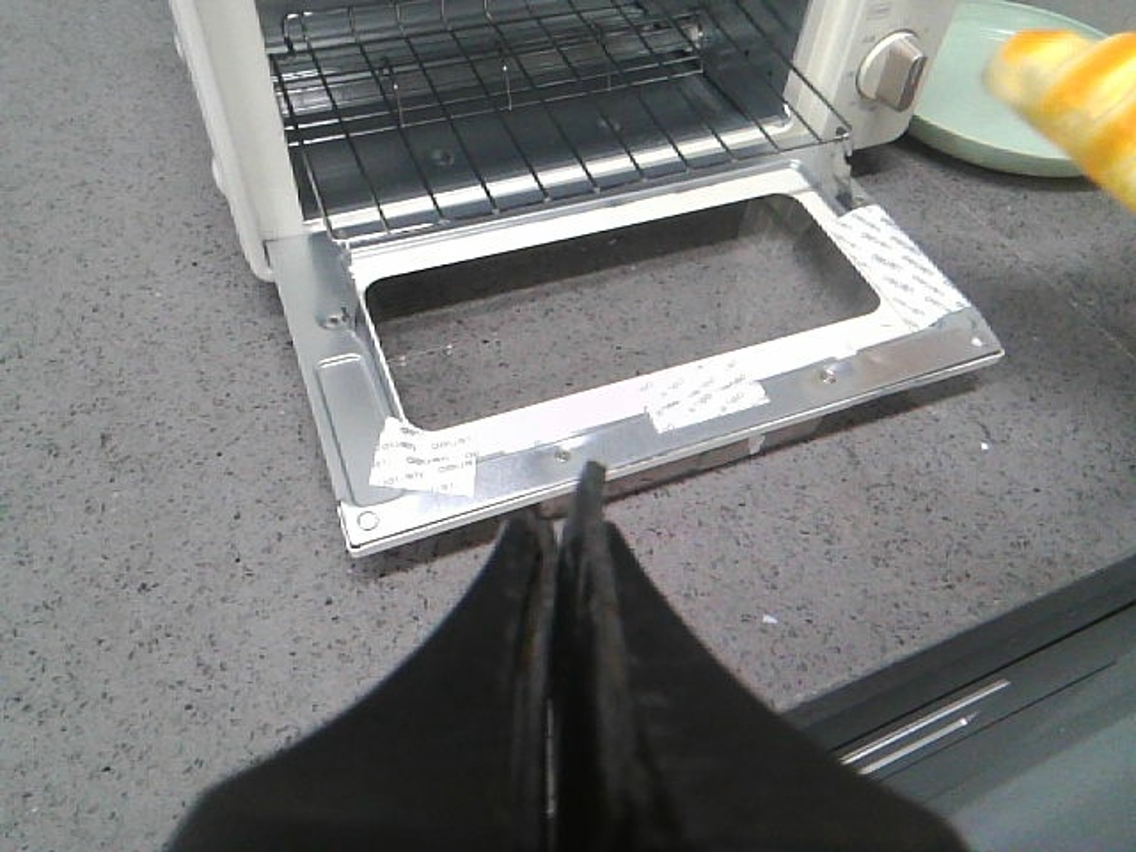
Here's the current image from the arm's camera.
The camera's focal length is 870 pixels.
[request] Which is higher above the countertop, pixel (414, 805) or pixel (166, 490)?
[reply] Pixel (414, 805).
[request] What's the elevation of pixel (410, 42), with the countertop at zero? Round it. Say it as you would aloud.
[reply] Four centimetres.
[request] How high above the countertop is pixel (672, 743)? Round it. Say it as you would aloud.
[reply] Twenty-three centimetres.
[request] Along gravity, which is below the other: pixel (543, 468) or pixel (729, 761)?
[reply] Pixel (543, 468).
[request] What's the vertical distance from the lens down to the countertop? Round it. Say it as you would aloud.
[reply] Thirty centimetres.
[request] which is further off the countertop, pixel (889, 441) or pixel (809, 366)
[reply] Pixel (809, 366).
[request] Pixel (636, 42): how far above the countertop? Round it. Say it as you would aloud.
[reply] Four centimetres.
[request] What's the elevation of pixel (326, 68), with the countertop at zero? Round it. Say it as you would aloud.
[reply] Four centimetres.
